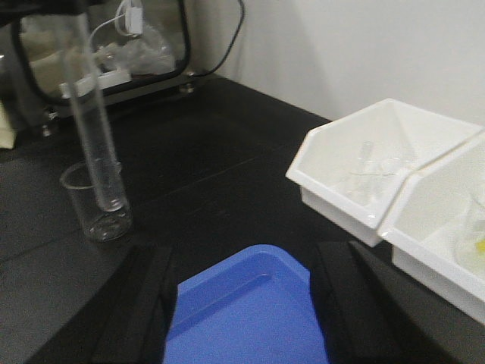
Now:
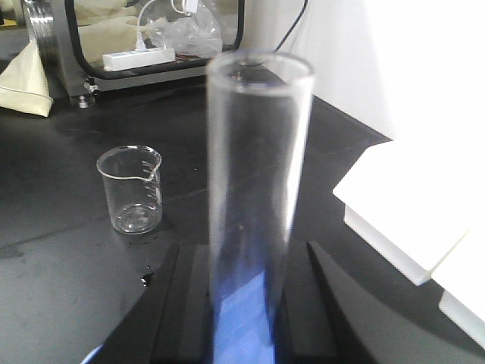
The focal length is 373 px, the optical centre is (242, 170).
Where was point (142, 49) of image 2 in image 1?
[97, 74]
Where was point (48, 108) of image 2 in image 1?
[13, 140]
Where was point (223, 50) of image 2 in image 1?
[176, 65]
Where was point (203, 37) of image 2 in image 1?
[154, 55]
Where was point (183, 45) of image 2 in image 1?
[136, 65]
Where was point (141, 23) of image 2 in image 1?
[92, 50]
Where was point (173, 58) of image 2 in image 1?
[129, 79]
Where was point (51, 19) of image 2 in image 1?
[2, 56]
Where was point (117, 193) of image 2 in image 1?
[86, 206]
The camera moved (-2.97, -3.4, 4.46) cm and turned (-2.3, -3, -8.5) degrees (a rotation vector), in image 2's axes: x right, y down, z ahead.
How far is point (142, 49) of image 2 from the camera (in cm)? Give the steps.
Match in image 1: (97, 74)
Lens distortion: small
Without the rotation = (97, 74) rotated by (2.3, 3, 8.5) degrees = (134, 41)
Disparity in x = 134 − 142 = -8 px, too small to triangulate
Depth ≈ 84.2 cm
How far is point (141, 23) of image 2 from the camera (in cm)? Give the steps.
Match in image 1: (92, 50)
Lens distortion: small
Without the rotation = (92, 50) rotated by (2.3, 3, 8.5) degrees = (132, 16)
Disparity in x = 132 − 141 = -9 px, too small to triangulate
Depth ≈ 83.1 cm
